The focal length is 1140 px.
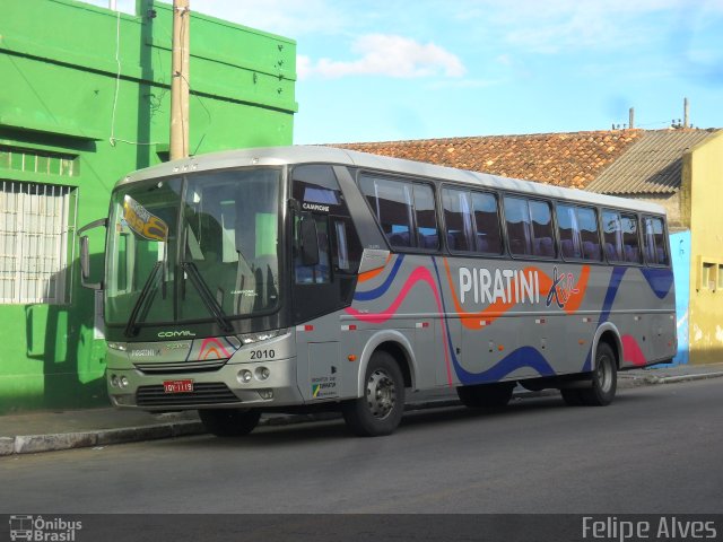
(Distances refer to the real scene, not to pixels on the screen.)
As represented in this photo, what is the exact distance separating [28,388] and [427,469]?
21.9 feet

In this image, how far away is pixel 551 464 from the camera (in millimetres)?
10055

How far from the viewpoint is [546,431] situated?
13.2 meters

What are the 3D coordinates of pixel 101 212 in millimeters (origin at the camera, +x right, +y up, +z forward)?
(-3556, 794, 15555)

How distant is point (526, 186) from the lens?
16.3 m

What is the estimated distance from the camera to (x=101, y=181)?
51.1ft

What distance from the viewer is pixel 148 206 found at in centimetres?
1253

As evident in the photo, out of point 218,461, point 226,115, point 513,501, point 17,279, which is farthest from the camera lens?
point 226,115

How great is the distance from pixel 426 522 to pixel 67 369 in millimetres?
8856

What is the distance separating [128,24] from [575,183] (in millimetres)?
19786

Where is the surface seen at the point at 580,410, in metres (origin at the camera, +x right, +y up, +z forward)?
(3.25, -2.07, 16.92)

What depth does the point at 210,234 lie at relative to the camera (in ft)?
38.9

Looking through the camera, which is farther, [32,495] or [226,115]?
[226,115]

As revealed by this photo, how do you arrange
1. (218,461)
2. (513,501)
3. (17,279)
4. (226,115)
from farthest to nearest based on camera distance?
(226,115)
(17,279)
(218,461)
(513,501)

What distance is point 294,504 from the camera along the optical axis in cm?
811

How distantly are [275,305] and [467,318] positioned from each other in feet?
12.5

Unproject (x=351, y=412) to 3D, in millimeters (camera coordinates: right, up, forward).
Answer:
(-106, -1565, 12570)

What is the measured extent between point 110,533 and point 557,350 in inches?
413

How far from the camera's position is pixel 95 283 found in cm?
1310

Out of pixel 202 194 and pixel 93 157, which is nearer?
pixel 202 194

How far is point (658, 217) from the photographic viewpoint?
2009cm

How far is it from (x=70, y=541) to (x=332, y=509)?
1.81 metres

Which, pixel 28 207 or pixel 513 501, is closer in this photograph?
pixel 513 501
